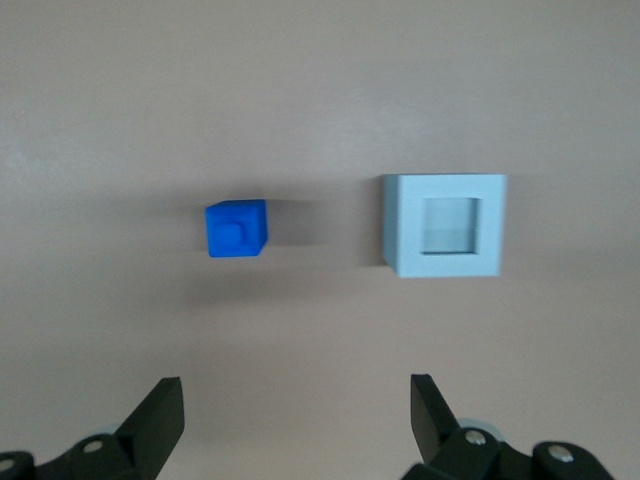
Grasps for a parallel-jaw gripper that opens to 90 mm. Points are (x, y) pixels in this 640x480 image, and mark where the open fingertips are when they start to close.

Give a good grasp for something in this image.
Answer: [[202, 229], [273, 228]]

